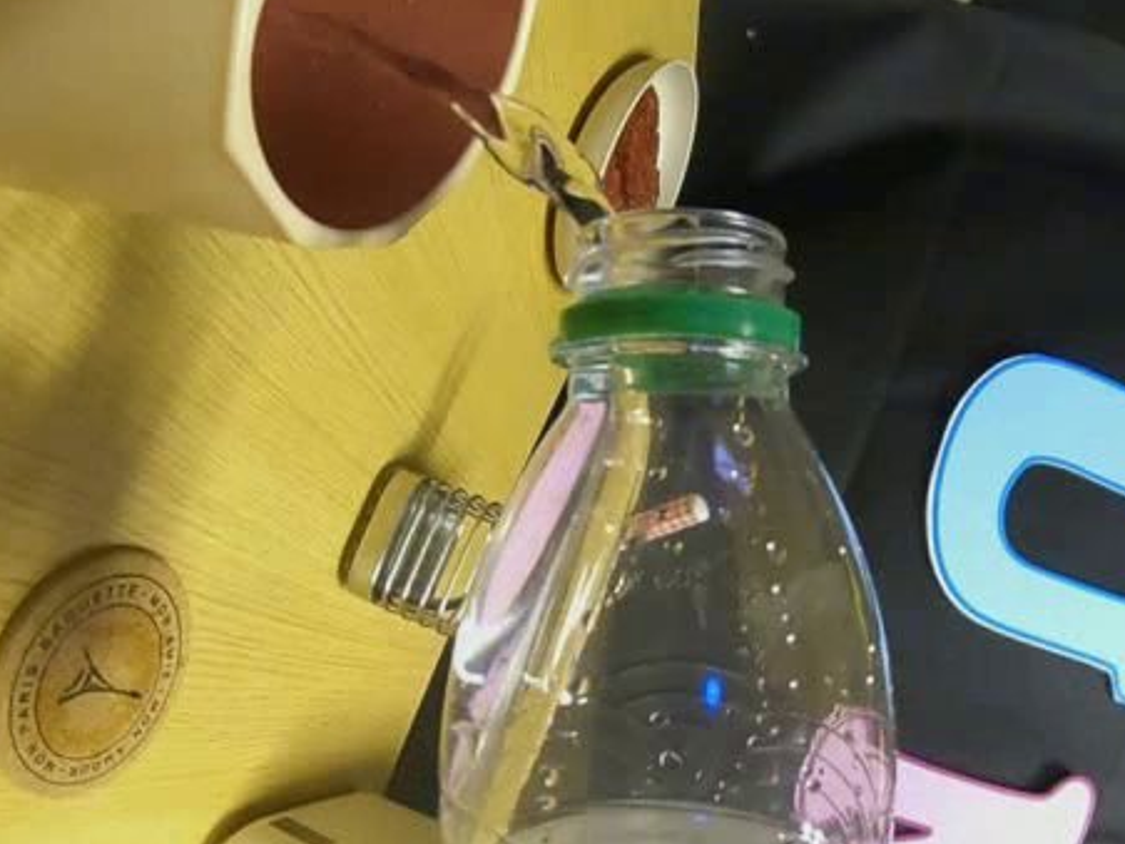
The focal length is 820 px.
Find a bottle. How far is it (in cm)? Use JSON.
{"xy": [663, 750], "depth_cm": 8.9}
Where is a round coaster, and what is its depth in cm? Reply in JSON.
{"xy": [88, 651], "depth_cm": 21.3}
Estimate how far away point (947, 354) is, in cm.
74.2
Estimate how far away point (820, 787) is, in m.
0.09
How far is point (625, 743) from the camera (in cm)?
8.9
